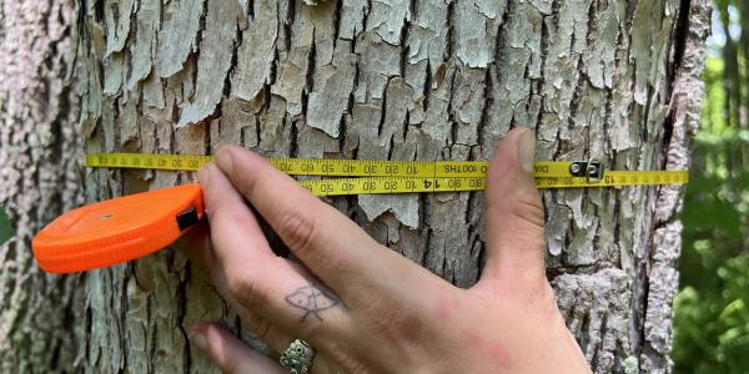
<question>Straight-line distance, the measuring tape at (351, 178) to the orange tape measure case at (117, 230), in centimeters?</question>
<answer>10.2 centimeters.</answer>
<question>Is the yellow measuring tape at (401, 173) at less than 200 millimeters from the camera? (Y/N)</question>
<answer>N.</answer>
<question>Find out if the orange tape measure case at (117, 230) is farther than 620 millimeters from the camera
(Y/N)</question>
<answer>N.</answer>
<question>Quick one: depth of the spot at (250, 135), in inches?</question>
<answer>18.5 inches.</answer>
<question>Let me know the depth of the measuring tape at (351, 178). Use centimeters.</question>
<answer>46.4 centimeters.</answer>
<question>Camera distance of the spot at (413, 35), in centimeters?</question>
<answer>45.3 centimeters.</answer>
